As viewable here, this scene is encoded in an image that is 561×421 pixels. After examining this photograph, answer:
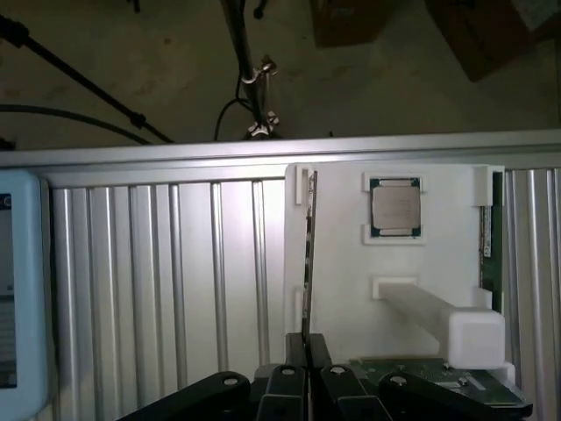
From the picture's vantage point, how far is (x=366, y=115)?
118.0 centimetres

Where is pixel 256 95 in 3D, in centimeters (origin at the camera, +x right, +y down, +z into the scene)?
(-3.9, -19.7, 56.8)

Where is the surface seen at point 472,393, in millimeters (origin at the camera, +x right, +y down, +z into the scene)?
(143, 133, 253)

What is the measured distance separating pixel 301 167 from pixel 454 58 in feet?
3.927

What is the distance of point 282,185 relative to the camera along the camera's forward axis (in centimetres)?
32.6

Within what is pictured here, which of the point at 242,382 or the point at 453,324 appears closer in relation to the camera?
the point at 242,382

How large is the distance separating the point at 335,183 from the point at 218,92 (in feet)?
3.212

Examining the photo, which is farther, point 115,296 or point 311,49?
point 311,49

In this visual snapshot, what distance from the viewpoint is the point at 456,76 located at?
119.8 cm

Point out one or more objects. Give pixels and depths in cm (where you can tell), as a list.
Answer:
- ribbed bench (175, 264): 32.5 cm
- CPU (394, 208): 30.6 cm
- white holder (343, 253): 31.8 cm
- ram (308, 253)

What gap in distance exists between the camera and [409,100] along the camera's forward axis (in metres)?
1.188

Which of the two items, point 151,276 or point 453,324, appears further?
point 151,276

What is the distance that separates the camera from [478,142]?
0.328 metres

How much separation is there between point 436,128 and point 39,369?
4.063ft

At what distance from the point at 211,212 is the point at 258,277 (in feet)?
0.247

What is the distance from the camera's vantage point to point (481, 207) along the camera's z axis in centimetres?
31.5

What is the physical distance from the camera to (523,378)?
12.76 inches

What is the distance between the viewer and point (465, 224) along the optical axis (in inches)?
12.53
